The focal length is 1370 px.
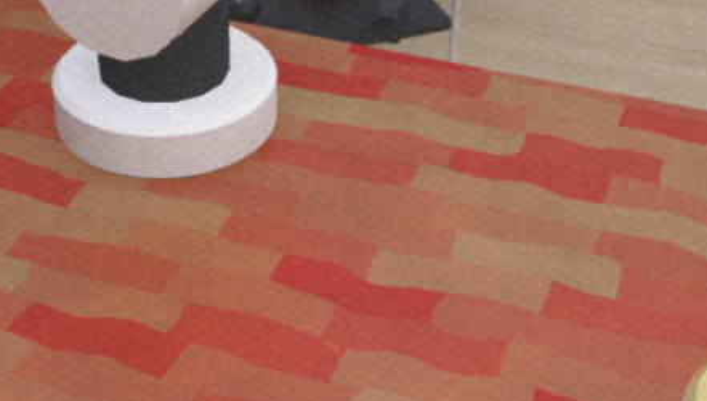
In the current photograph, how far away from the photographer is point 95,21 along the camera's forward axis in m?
0.702

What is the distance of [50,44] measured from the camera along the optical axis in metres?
0.857

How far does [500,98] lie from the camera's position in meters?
0.820

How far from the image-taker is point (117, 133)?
0.724 m

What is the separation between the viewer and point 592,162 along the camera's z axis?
0.769 m

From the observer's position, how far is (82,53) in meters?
0.781

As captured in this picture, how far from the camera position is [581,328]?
2.160 ft

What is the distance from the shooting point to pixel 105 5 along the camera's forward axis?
0.693 m
